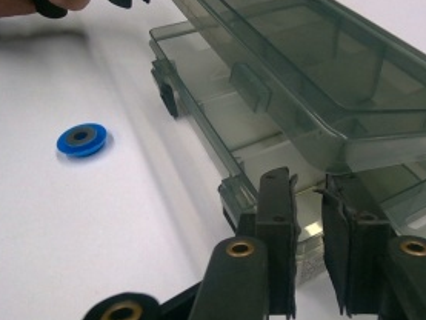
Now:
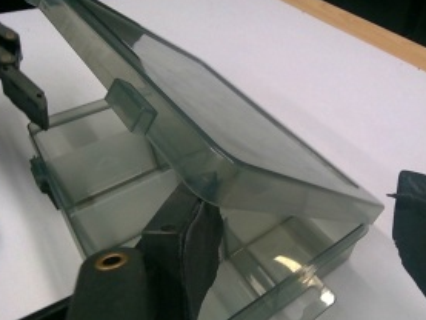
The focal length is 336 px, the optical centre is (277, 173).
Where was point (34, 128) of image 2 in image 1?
[157, 35]
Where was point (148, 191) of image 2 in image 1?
hidden
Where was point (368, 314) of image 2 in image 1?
out of view
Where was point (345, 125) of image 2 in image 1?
out of view
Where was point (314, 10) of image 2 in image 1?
out of view
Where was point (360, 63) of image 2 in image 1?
out of view
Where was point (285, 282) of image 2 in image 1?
out of view
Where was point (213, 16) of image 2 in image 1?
out of view
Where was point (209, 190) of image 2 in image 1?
on the gripper
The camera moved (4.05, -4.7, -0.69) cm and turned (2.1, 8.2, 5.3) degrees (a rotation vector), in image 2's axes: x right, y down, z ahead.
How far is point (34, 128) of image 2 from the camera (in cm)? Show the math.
Same point in image 1: (157, 35)
Lens distortion: small
With the camera's turn undone = (157, 35) rotated by (-2.1, -8.2, -5.3) degrees = (89, 55)
Shift in y = 55 − 128 = -73 px
Pixels from centre = 55 − 173 = -118 px
Depth = (focal length × move down − pixels from centre × move ahead) ÷ shift = (336 × (-4.7) − (-118) × (-0.69)) ÷ (-73) = (-1579.2 − 81.42) ÷ (-73) = -1660.62 ÷ (-73) = 22.7 cm
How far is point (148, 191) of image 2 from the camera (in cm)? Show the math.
Same point in image 1: hidden, so can't triangulate
Depth by eye ≈ 20.0 cm
